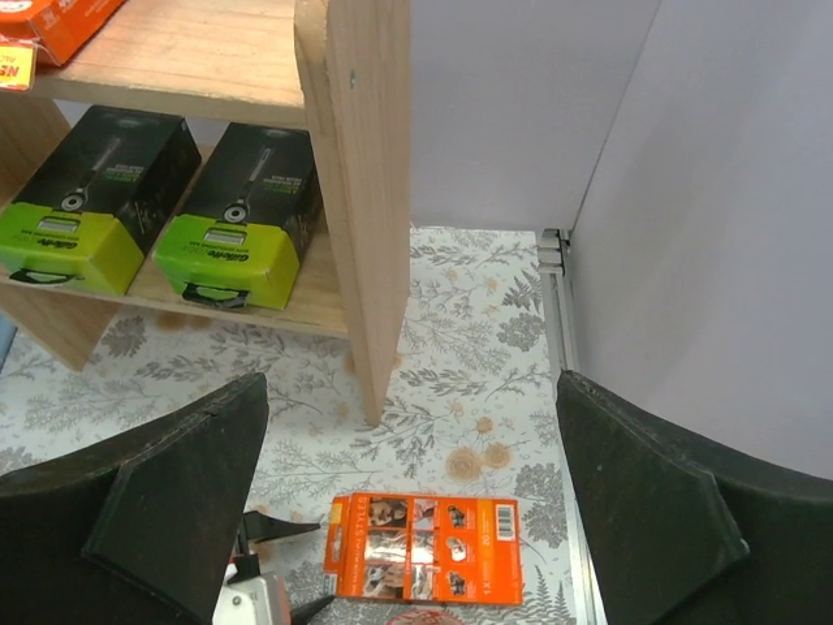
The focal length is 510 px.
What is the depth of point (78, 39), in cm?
26.3
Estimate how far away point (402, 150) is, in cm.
46.4
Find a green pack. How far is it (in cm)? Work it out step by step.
Location: (232, 250)
Opposite edges: (189, 195), (309, 239)
Size in the image = sqrt((309 - 189)**2 + (239 - 195)**2) = 128 px
Actual size ~ 10.7 cm
Distance = focal length * actual size / size in the image = 510 * 10.7 / 128 = 42.6 cm
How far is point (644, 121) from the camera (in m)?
0.526
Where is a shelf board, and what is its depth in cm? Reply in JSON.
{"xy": [215, 59], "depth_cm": 26.7}
